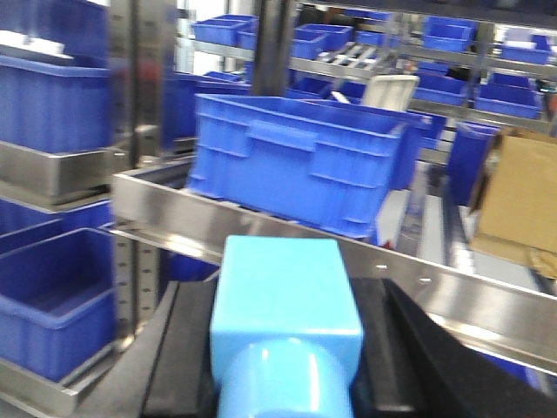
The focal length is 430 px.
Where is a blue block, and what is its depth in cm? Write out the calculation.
Pixel: (287, 333)
Edges: (211, 326), (361, 326)
Size in the image = 361 - 211 = 150 px
Real size ~ 3.0 cm
Distance from the camera = focal length * real size / size in the image = 430 * 3.0 / 150 = 8.6 cm
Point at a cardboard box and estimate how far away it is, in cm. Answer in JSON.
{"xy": [515, 191], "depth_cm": 70.0}
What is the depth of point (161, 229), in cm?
71.1
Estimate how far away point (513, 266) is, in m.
0.72
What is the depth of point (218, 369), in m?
0.09
